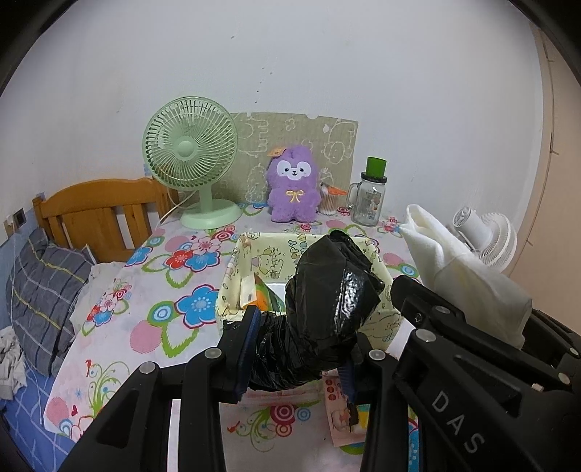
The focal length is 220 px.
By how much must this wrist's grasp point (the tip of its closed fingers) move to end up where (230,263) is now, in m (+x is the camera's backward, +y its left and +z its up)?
(-0.124, 0.073, 0.024)

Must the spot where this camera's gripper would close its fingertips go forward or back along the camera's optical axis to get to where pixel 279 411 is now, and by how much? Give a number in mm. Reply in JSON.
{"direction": "forward", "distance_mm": 67}

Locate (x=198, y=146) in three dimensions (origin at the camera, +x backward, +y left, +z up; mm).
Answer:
(-381, 187, 214)

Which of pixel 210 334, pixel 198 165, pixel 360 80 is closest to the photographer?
pixel 210 334

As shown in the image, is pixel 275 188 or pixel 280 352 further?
pixel 275 188

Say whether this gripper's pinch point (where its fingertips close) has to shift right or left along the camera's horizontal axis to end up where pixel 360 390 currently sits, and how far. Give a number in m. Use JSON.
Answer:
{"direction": "right", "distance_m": 0.022}

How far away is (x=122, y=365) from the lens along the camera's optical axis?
20.6 centimetres

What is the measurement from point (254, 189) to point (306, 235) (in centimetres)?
41.1

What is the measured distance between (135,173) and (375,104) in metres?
0.803

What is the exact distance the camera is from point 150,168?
398 millimetres

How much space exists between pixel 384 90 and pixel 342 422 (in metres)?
0.777

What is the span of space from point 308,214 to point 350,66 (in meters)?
0.469

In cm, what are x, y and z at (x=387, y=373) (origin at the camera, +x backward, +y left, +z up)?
(-6.1, -3.1, -3.9)

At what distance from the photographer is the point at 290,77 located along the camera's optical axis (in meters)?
0.483

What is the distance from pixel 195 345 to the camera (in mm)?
259

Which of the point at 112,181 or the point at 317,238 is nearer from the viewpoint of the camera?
the point at 317,238

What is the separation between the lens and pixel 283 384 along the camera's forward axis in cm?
9.2

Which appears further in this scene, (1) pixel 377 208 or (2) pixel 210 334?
(1) pixel 377 208

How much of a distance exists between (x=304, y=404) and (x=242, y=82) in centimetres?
72.0

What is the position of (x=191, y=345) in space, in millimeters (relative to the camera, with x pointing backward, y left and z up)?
(-258, 135, -122)

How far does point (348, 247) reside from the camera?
0.086 metres

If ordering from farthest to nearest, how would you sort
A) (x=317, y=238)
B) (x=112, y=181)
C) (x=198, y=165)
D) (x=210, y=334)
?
(x=112, y=181), (x=198, y=165), (x=317, y=238), (x=210, y=334)

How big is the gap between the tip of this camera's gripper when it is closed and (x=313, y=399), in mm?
154

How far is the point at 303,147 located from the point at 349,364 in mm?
620

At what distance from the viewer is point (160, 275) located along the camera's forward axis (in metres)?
0.370

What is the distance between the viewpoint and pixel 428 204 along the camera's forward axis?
0.710m

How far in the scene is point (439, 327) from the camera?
63mm
